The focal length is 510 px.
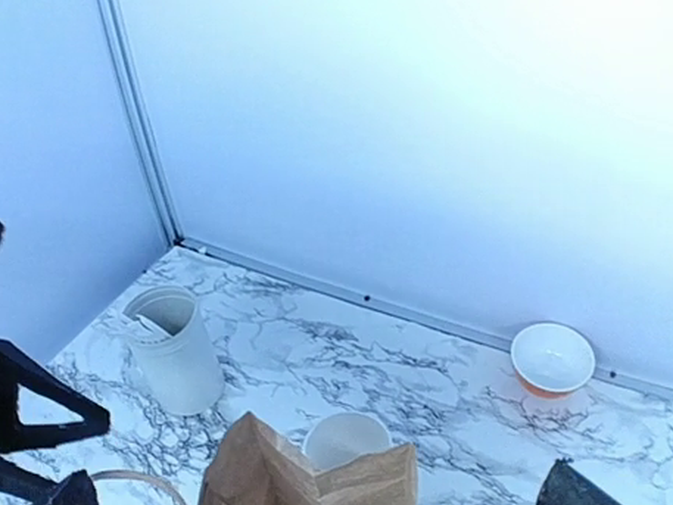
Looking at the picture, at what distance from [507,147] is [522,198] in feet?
0.223

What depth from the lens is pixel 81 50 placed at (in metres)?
0.723

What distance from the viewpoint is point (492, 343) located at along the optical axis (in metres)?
0.723

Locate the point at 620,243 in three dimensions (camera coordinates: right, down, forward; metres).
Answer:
(0.349, -0.010, 0.558)

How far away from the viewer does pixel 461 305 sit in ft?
2.450

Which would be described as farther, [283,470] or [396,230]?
[396,230]

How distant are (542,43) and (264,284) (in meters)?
0.587

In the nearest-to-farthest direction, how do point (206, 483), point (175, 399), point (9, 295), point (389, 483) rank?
1. point (206, 483)
2. point (389, 483)
3. point (175, 399)
4. point (9, 295)

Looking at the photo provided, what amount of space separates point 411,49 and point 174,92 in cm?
42.8

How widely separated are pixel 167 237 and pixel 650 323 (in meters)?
0.890

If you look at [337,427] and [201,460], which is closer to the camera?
[337,427]

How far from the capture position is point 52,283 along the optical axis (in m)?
0.788

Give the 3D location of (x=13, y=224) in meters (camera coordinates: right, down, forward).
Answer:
(-0.512, -0.044, 0.696)

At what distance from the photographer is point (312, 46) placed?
24.37 inches

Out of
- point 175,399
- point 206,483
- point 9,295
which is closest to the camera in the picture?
point 206,483

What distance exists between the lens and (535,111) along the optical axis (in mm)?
526

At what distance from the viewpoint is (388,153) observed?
0.661 m

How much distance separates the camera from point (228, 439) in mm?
296

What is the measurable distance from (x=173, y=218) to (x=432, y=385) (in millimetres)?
615

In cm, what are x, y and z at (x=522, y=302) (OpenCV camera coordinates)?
(26.2, 7.1, 68.5)

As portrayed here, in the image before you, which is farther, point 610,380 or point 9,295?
point 9,295

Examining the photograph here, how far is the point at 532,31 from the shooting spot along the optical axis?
1.559 ft

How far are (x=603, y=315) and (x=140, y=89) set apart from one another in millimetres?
828
